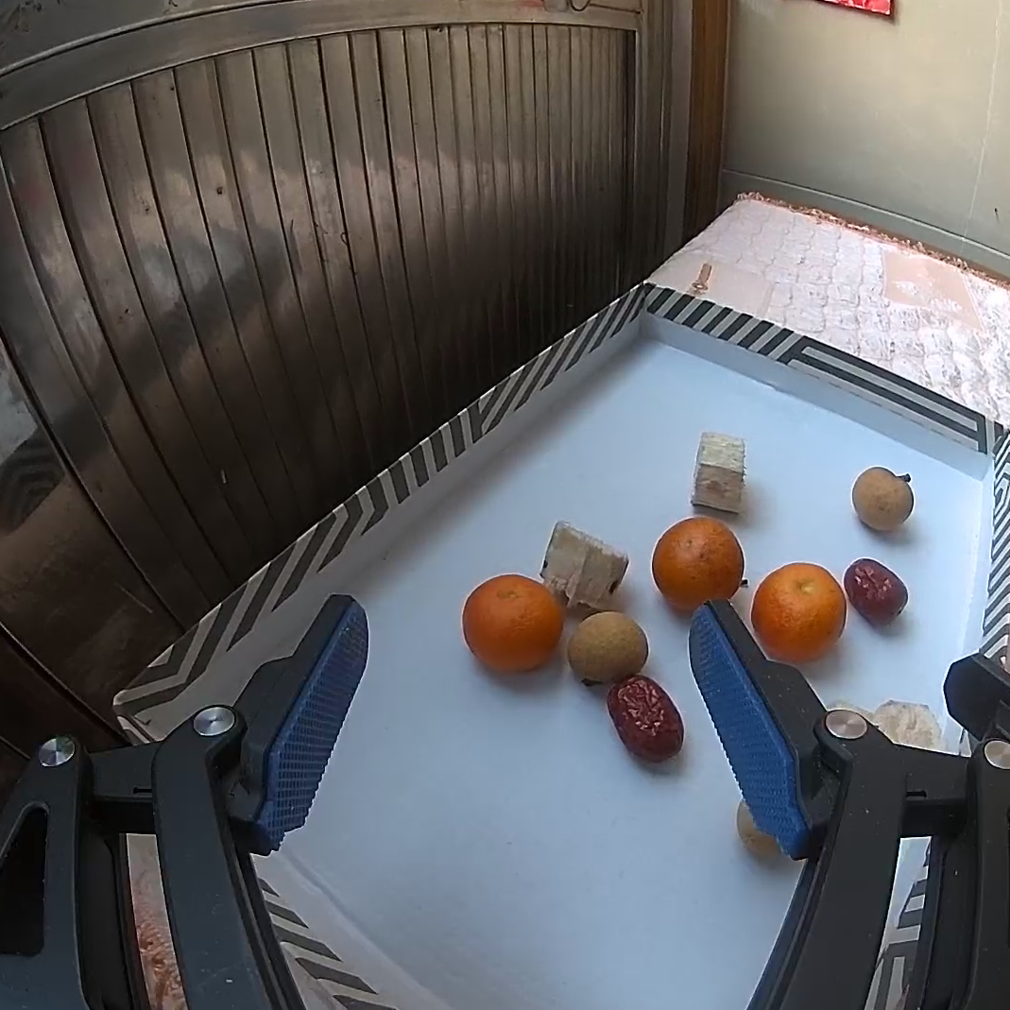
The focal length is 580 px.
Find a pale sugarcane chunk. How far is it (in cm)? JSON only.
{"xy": [583, 569], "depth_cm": 18.6}
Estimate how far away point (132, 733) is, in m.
0.128
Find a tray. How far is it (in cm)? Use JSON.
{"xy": [499, 889], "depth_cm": 13.2}
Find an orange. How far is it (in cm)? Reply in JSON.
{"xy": [510, 620], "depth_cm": 17.3}
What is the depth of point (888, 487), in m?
0.207
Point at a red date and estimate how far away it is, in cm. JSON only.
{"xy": [641, 710], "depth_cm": 15.8}
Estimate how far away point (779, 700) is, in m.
0.079
